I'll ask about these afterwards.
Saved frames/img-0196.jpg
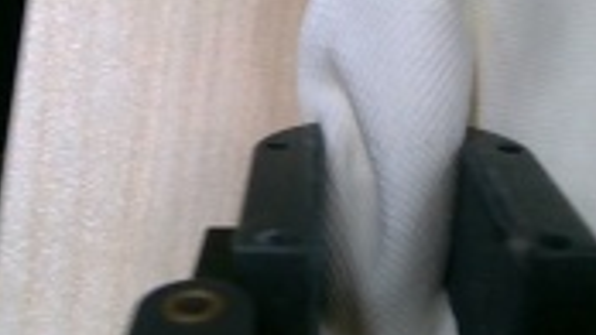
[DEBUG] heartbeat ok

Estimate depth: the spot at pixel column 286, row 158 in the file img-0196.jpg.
9.0 centimetres
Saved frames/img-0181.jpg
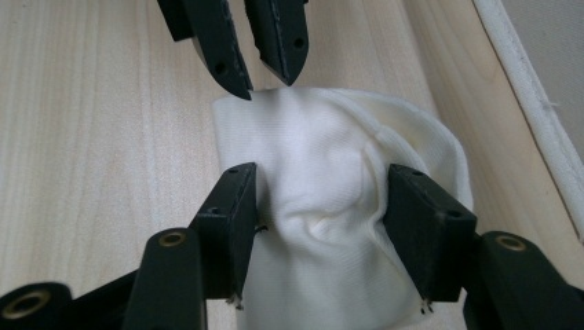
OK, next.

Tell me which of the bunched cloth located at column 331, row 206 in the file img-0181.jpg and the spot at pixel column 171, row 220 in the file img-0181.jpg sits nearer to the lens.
the bunched cloth located at column 331, row 206 in the file img-0181.jpg
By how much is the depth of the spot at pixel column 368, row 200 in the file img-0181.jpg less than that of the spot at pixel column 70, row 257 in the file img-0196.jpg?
2.0 centimetres
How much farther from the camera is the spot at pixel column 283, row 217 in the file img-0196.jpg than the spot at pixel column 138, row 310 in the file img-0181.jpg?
3.4 centimetres
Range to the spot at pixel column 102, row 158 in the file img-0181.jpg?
12.2 centimetres
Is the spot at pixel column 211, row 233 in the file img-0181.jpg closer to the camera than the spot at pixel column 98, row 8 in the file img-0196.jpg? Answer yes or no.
yes
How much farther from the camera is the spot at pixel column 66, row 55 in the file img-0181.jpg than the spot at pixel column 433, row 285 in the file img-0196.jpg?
4.3 centimetres
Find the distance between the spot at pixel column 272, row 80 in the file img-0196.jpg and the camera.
11.8 centimetres
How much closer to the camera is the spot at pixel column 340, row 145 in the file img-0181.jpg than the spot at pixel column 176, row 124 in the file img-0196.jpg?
2.2 centimetres
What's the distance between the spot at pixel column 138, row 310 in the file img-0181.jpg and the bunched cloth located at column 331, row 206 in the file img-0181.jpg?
5.8 centimetres
